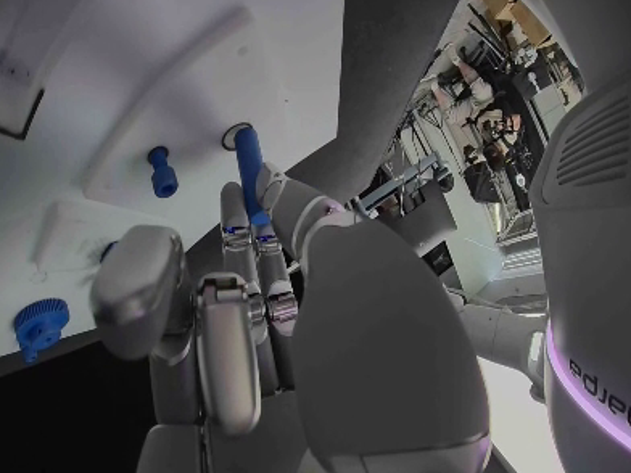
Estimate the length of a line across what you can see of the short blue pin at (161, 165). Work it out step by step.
Physical span ≈ 2.4 cm
Edge pixels: (158, 146), (167, 197)
Apparent span = sqrt((167 - 158)^2 + (197 - 146)^2) = 52 px
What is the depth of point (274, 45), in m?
0.091
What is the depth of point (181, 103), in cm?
8.2
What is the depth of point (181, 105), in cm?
8.2
